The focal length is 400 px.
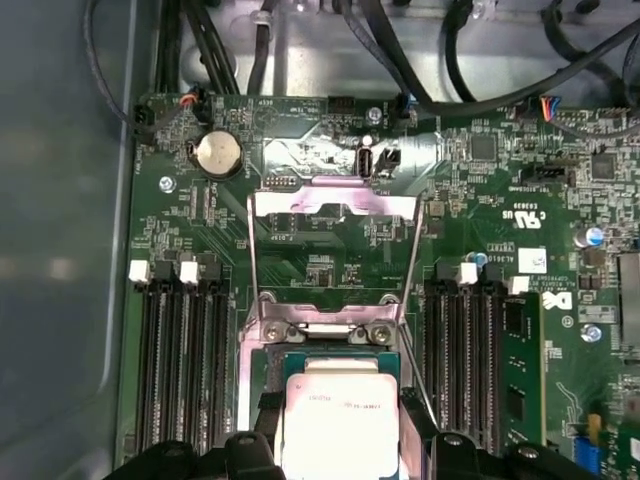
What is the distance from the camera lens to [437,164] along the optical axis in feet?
0.608

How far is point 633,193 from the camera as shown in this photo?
0.611ft

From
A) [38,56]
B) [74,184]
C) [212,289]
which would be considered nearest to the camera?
[38,56]

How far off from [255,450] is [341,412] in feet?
0.184

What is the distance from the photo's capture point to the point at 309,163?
184 mm

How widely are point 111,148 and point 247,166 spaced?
0.058 m

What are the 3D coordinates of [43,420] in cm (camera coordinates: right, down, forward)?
(-9.0, 5.8, 12.8)

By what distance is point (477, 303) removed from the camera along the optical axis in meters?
0.174

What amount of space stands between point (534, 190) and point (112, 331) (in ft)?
0.657

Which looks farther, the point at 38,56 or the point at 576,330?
the point at 576,330

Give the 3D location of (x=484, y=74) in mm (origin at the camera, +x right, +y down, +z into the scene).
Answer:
(86, -88, 203)

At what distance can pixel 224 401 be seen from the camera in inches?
6.75

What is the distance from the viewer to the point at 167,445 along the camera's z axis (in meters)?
0.102

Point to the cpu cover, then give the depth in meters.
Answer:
(291, 203), 0.138 meters

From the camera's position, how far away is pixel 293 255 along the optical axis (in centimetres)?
18.0

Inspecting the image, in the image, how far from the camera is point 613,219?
0.606ft

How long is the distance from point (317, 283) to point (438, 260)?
0.056 meters
